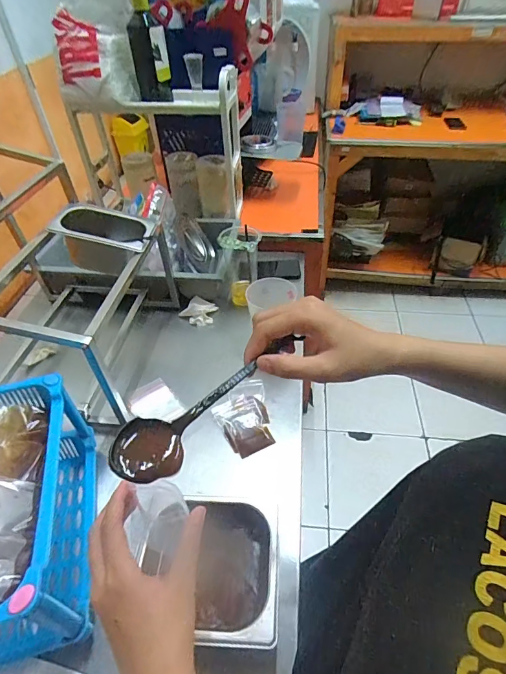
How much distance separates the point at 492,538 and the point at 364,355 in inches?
6.00

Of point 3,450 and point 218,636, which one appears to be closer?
point 218,636

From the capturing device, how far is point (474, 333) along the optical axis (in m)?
2.265

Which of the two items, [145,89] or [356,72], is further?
[356,72]

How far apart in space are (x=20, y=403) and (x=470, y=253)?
2301 mm

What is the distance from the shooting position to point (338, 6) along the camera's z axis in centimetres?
220.1

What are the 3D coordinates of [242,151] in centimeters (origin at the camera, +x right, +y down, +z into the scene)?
(-3.2, -60.6, 128.3)

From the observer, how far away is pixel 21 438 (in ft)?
1.741

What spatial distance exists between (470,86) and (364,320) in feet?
4.218

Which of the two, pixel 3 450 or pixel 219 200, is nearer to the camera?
pixel 3 450

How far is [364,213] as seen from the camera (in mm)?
2127

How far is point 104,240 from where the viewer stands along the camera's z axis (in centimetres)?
73.0

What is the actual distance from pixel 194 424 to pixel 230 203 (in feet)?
2.311

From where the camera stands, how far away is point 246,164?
1296mm

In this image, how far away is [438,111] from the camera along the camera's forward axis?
1933 millimetres

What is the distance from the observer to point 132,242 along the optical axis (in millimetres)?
751

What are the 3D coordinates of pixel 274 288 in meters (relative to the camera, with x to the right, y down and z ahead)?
(0.043, -0.098, 0.787)

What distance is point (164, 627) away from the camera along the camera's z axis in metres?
0.271

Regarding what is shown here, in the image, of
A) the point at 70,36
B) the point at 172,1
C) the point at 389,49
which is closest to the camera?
the point at 70,36

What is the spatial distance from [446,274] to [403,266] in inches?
9.96

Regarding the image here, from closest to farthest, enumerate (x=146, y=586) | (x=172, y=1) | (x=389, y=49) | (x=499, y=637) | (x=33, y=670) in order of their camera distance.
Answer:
(x=499, y=637) → (x=146, y=586) → (x=33, y=670) → (x=172, y=1) → (x=389, y=49)

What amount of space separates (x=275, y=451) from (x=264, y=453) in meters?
0.020

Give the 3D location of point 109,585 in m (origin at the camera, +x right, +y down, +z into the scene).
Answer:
(-0.104, 0.180, 0.280)
